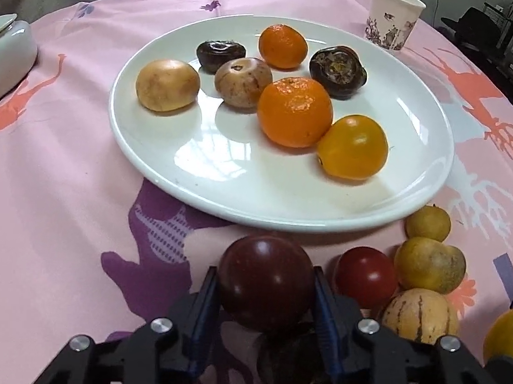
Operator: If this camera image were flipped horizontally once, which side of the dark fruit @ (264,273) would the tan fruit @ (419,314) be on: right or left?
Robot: Left
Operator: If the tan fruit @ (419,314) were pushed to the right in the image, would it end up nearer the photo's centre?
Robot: No
